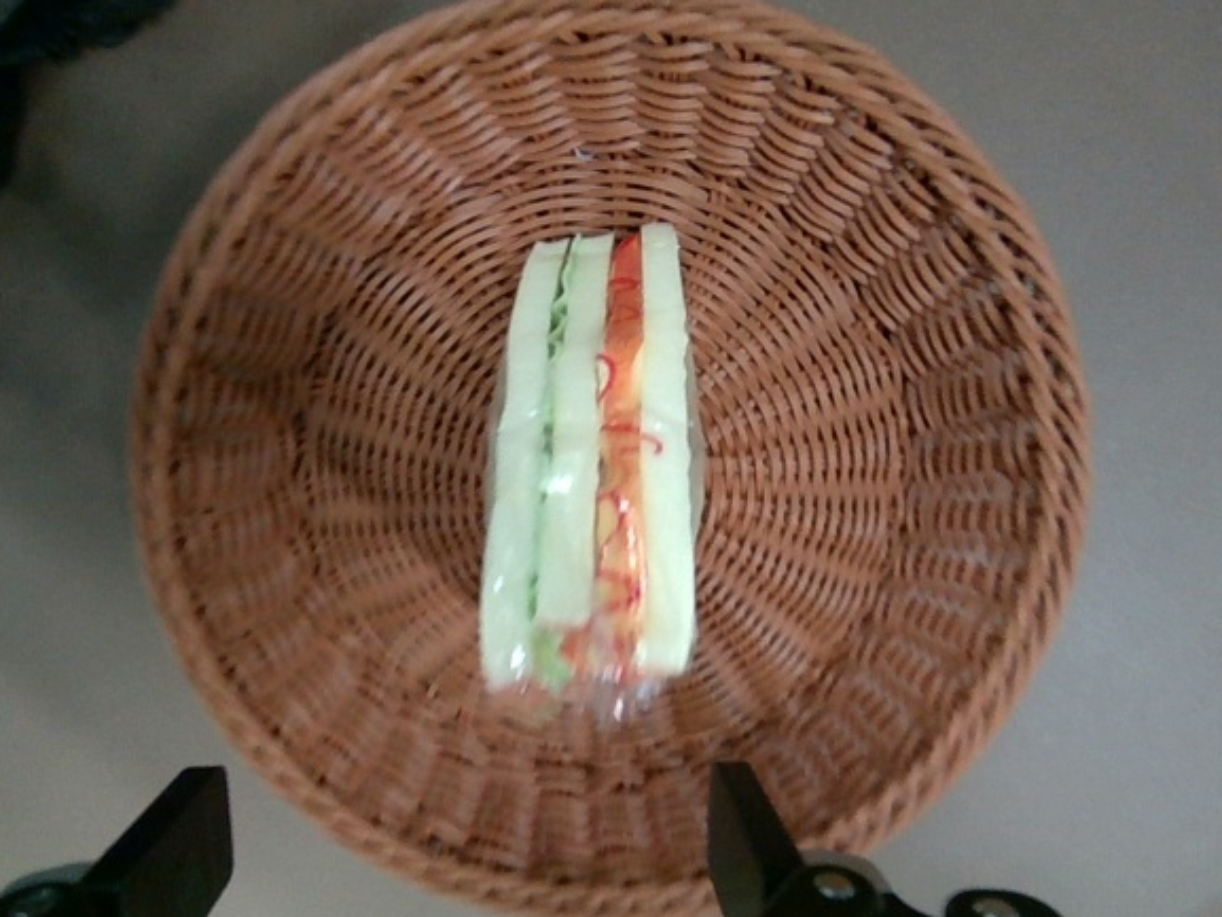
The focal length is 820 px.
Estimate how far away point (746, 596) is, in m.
0.30
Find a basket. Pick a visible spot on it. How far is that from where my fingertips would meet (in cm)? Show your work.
Where the fingertips would meet: pixel (523, 782), depth: about 16.3 cm
Basket: pixel (890, 382), depth: about 28.2 cm
Forward = object depth - fingertip depth = 28.2 - 16.3 = 11.9 cm
Right of the fingertips: about 11.8 cm
Down from the fingertips: about -10.0 cm
Distance = sqrt(forward^2 + right^2 + down^2) = sqrt(11.9^2 + 11.8^2 + (-10.0)^2) = 19.5 cm
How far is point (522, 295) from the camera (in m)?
0.25
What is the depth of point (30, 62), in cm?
28.3
